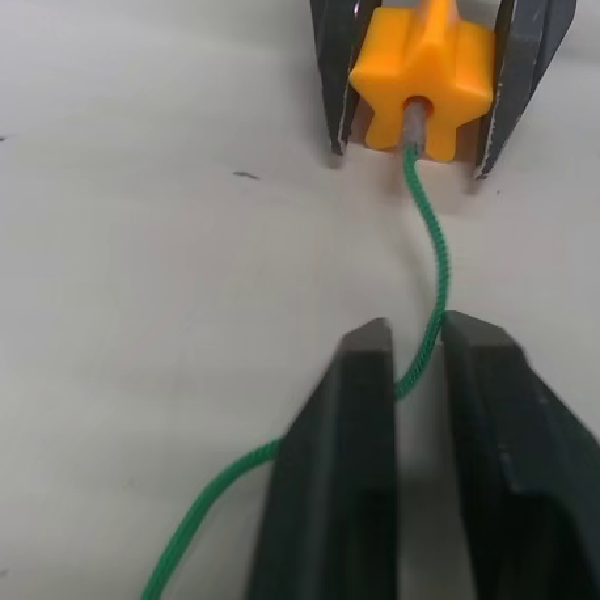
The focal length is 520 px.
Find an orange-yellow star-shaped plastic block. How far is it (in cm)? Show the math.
Location: (422, 53)
Edge pixels: (361, 53), (492, 78)
Apparent size = sqrt((492 - 361)**2 + (78 - 53)**2) = 133 px
Physical size ~ 3.0 cm
Depth = focal length * physical size / apparent size = 520 * 3.0 / 133 = 11.7 cm
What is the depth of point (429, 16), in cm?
11.0
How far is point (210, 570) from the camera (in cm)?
8.2
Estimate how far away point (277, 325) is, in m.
0.105
